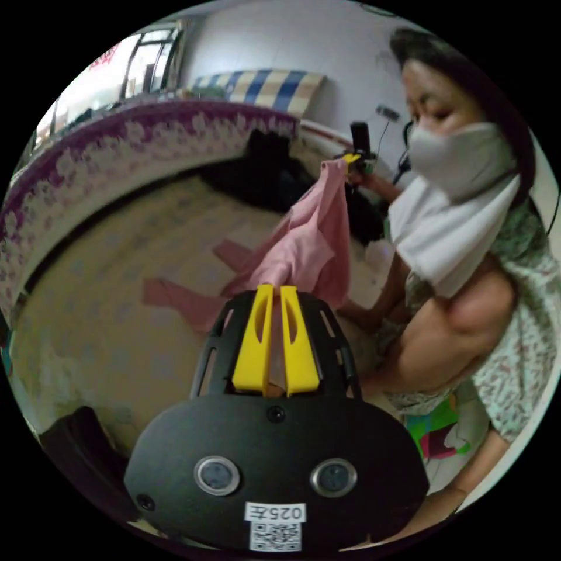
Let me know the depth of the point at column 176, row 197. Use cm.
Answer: 70.5 cm
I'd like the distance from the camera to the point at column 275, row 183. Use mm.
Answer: 824 mm
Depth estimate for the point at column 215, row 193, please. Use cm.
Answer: 83.7 cm
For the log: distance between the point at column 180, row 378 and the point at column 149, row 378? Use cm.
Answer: 9.2 cm
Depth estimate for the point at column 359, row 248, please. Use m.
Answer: 0.891 m
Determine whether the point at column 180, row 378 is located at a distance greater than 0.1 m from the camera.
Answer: Yes
